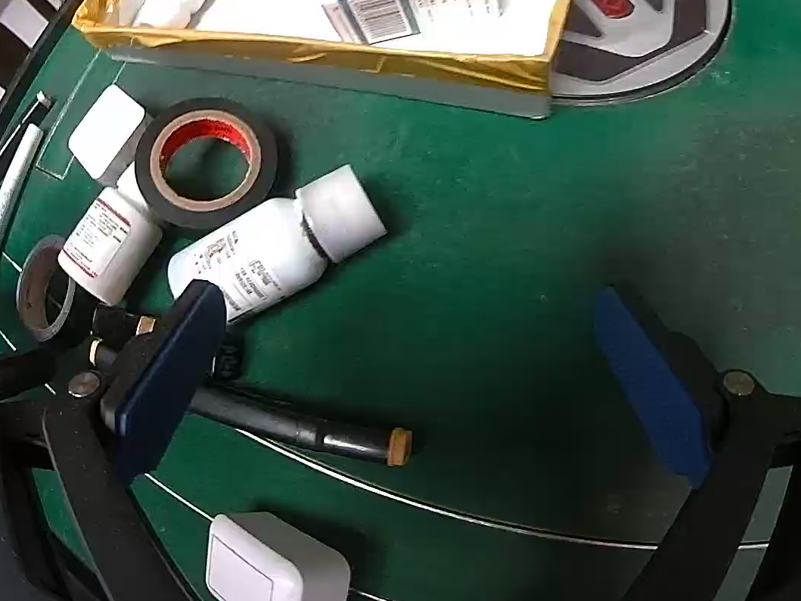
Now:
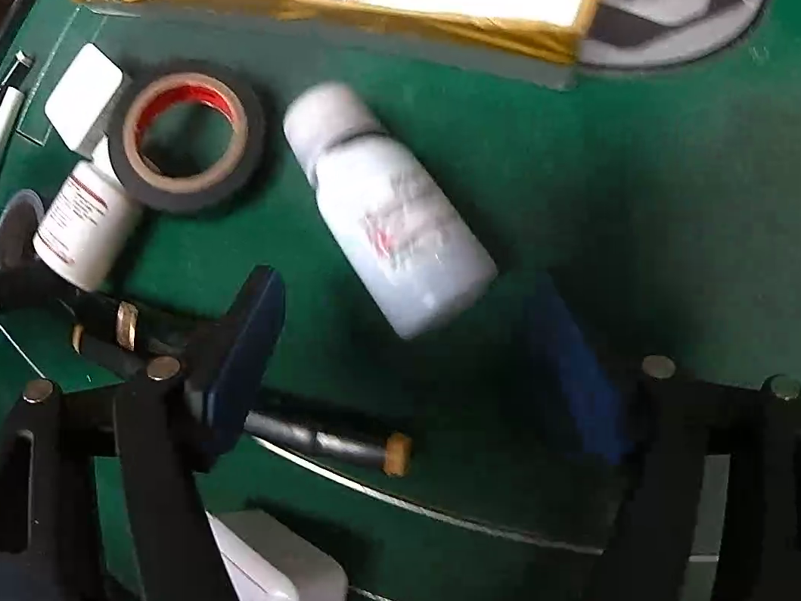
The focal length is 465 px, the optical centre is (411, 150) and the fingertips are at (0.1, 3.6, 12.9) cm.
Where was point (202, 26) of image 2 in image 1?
[217, 72]
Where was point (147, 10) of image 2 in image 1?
[167, 55]
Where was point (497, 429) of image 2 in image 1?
[495, 425]
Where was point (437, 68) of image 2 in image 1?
[428, 105]
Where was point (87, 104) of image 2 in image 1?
[110, 139]
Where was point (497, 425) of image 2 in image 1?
[495, 421]
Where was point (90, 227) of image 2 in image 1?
[114, 244]
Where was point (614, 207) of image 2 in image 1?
[590, 221]
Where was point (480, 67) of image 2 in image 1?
[466, 102]
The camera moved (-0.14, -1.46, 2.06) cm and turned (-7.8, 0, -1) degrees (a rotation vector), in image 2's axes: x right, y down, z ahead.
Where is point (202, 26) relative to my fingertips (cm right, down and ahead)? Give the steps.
In image 1: (217, 72)
Lens distortion: too large to triangulate
Depth by eye: about 20.3 cm
Right of the camera: about -10.1 cm
Down from the camera: about -6.0 cm
Offset = (right, down, depth) - fingertips = (-10.1, -6.0, 20.3) - (0.1, 3.6, 12.9) = (-10.2, -9.6, 7.4) cm
Between the fingers? no
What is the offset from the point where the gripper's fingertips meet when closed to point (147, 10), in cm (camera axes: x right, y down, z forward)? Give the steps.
In image 1: (167, 55)
Lens distortion: too large to triangulate
Depth by eye: about 21.2 cm
Right of the camera: about -14.1 cm
Down from the camera: about -7.5 cm
Offset = (right, down, depth) - fingertips = (-14.1, -7.5, 21.2) - (0.1, 3.6, 12.9) = (-14.2, -11.1, 8.3) cm
Between the fingers? no
